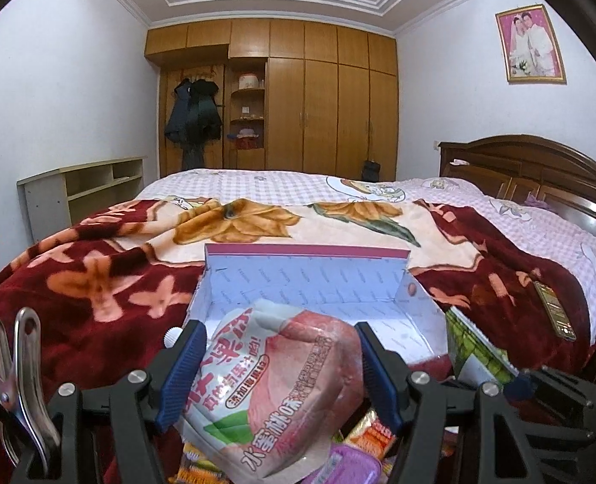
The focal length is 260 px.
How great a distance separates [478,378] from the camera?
0.309 feet

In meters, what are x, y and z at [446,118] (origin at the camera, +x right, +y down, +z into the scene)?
(1.432, -1.186, 1.982)

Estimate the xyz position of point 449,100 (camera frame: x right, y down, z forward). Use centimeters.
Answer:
(144.4, -133.6, 188.2)

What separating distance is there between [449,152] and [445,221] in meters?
1.707

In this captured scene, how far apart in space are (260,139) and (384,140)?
58.89 inches

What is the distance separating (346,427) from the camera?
0.610 ft

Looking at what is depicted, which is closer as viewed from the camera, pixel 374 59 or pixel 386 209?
pixel 386 209

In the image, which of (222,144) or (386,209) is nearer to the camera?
(386,209)

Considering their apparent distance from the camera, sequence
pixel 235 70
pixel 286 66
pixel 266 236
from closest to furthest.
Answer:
1. pixel 266 236
2. pixel 286 66
3. pixel 235 70

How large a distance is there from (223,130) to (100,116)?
1680 millimetres

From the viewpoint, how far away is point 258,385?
0.084 meters

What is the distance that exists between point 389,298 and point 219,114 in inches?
130.32

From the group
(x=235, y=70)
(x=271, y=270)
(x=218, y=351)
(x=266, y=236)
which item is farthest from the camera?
(x=235, y=70)

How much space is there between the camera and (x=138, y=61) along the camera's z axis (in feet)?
6.545

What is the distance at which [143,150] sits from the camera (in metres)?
2.514

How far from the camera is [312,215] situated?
753 millimetres

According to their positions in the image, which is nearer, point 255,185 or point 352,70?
point 255,185

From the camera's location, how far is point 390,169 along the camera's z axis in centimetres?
301.9

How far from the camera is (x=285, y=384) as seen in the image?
3.21 inches

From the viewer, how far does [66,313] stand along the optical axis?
0.222m

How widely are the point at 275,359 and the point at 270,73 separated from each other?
306.1 cm

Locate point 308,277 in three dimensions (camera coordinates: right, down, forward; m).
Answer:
(0.014, 0.048, 0.345)

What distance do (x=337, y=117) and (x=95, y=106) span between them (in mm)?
2482
